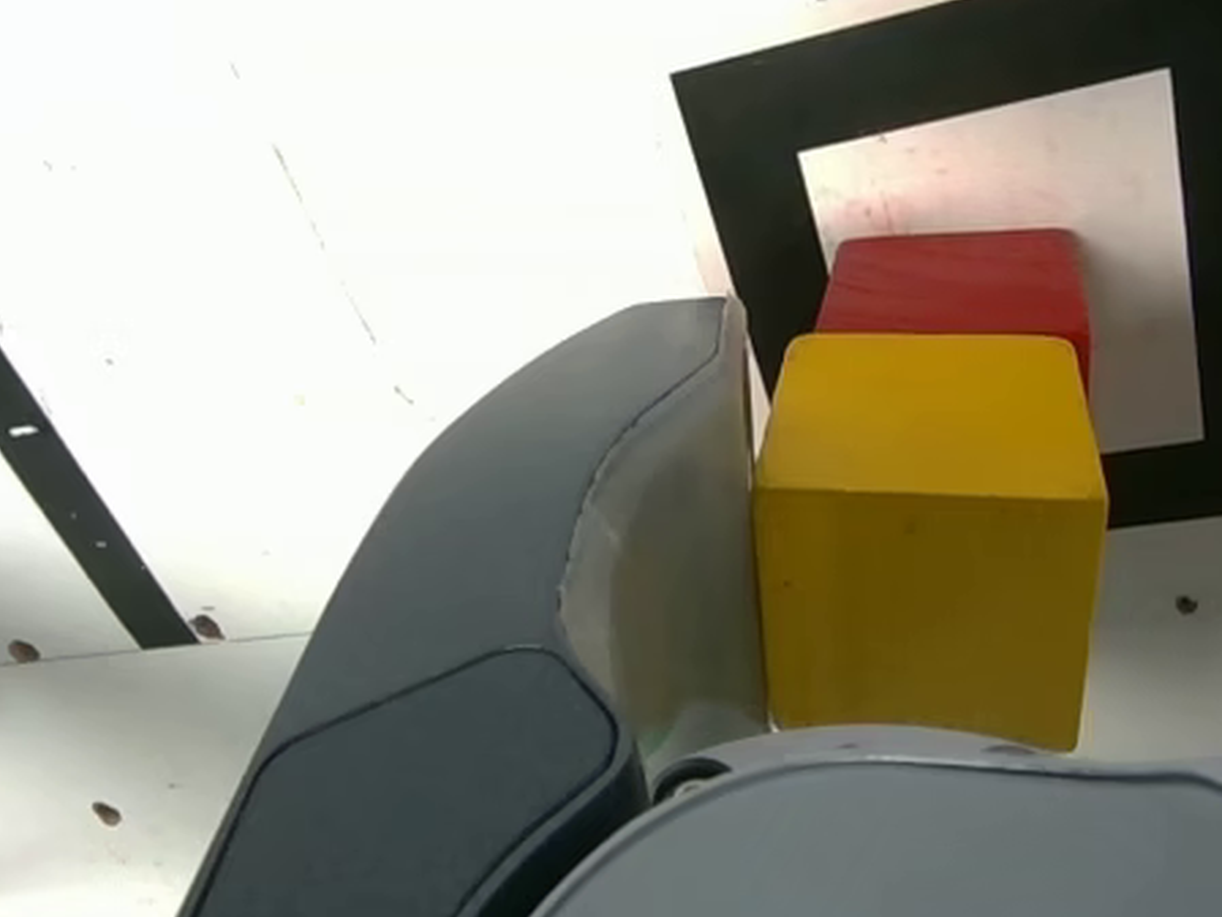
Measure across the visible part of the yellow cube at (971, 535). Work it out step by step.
Real size ~ 3.9 cm
Edges: (755, 516), (1102, 547)
Size in pixels = sqrt((1102 - 755)**2 + (547 - 516)**2) = 348 px
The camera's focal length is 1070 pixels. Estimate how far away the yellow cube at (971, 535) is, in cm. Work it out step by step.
Distance from the camera = focal length * real size / size in pixels = 1070 * 3.9 / 348 = 12.0 cm
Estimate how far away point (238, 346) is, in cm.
22.7
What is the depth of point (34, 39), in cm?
20.0
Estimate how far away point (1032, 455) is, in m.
0.122
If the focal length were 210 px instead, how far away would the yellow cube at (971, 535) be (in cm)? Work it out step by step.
Distance from the camera = focal length * real size / size in pixels = 210 * 3.9 / 348 = 2.4 cm
